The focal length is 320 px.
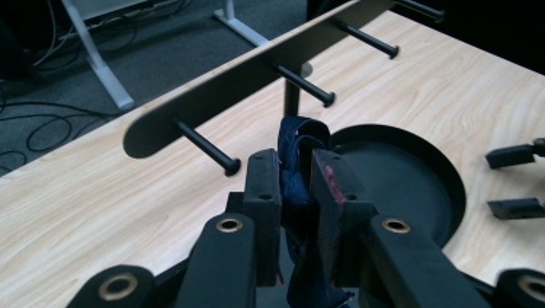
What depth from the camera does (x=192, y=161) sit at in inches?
14.54

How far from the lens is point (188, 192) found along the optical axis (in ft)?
1.124

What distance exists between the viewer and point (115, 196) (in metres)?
0.339

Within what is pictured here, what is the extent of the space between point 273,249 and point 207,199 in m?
0.268

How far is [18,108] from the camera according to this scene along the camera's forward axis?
133.4 cm

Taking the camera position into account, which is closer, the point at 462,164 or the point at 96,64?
the point at 462,164

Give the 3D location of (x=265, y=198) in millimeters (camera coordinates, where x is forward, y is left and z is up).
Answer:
(80, 2, -11)

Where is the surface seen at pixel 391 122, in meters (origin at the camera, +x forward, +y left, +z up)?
(0.407, -0.151, 0.040)

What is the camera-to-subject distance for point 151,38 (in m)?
1.669

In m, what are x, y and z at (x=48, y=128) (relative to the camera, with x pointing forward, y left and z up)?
(1.261, 0.920, 0.105)

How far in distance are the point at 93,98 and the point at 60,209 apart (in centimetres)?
123.4

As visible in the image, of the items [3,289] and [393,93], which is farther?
[393,93]

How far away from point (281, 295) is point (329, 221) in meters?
0.217

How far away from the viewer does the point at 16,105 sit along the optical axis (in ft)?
4.407

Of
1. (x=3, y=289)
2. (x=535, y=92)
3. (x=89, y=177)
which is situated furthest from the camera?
(x=535, y=92)

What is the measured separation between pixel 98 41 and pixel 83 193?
162.8cm

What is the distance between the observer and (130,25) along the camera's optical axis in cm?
175.2

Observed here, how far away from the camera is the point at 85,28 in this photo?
1314mm

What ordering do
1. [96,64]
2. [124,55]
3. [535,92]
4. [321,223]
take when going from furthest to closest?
[124,55] → [96,64] → [535,92] → [321,223]

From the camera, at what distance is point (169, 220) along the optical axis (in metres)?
0.322

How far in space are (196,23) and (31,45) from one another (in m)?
0.824

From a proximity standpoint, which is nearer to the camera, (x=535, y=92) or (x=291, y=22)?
(x=535, y=92)

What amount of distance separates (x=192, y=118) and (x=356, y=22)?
0.465 feet
